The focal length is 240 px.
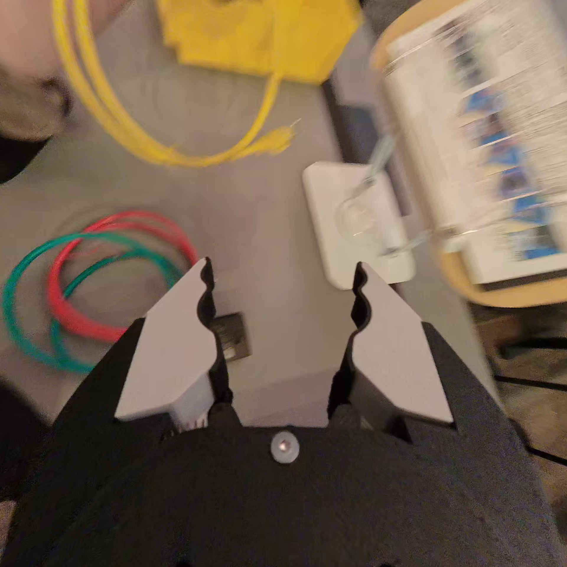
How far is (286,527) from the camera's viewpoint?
40mm

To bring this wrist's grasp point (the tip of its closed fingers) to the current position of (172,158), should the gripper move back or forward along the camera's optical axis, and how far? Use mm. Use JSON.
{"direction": "forward", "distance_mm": 38}

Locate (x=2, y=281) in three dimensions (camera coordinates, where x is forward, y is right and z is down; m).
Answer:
(0.253, -0.299, -0.002)

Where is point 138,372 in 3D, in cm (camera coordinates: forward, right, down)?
(6.9, -4.2, 2.6)

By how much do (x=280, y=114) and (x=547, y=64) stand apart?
1.108 feet

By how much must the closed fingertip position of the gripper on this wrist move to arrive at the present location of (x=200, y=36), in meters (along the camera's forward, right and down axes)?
(0.200, -0.124, -0.352)

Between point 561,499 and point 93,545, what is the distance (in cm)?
232.4

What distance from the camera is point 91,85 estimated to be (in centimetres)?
32.8

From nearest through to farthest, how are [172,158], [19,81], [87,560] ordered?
[87,560] → [172,158] → [19,81]

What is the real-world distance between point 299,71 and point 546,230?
0.463m

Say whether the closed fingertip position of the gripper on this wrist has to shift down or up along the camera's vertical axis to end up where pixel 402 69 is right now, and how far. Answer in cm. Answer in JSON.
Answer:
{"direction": "up", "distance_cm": 21.5}

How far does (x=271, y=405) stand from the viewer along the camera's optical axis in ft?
0.994

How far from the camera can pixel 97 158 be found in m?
0.312

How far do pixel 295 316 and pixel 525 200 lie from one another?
0.264 m

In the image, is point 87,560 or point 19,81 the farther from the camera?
point 19,81

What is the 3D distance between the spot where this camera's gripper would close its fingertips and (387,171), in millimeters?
431

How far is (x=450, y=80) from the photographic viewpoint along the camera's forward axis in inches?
9.52

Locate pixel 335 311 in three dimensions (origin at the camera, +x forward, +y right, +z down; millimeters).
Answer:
(361, 80, 42)

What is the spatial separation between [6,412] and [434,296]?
57.2 centimetres

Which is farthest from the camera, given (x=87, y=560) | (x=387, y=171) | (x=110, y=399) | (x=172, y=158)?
(x=387, y=171)

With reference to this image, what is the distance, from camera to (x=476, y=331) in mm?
1424

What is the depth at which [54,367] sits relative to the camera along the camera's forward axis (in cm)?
24.9

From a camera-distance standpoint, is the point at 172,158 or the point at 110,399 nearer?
the point at 110,399

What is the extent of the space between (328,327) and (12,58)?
1.455 ft

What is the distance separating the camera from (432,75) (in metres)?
0.248

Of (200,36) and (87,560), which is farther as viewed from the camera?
(200,36)

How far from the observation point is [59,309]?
24.6cm
